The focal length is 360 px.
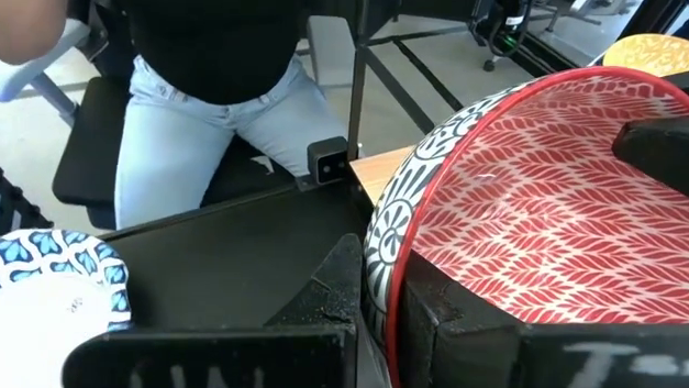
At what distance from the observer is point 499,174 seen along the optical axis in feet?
0.427

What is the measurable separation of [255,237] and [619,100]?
34.4 cm

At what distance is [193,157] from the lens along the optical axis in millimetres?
717

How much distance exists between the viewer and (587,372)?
3.6cm

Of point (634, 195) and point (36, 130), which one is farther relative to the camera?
point (36, 130)

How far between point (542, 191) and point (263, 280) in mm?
288

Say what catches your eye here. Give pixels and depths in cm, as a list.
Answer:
- seated person [215, 75]: 65.0 cm

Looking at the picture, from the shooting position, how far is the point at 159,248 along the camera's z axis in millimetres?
373

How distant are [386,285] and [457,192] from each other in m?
0.059

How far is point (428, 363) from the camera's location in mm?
67

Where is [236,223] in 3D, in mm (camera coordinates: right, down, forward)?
(-121, 33, 401)

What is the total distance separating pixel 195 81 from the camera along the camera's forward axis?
0.652 metres

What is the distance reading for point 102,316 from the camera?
30.1 cm

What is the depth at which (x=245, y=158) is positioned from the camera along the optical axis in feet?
2.704

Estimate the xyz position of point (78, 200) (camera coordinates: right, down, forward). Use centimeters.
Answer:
(-50.4, 1.3, 67.2)

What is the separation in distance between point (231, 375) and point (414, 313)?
1.77 inches

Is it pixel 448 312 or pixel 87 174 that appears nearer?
pixel 448 312

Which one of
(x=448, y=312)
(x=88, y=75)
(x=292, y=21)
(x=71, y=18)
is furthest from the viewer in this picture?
(x=88, y=75)
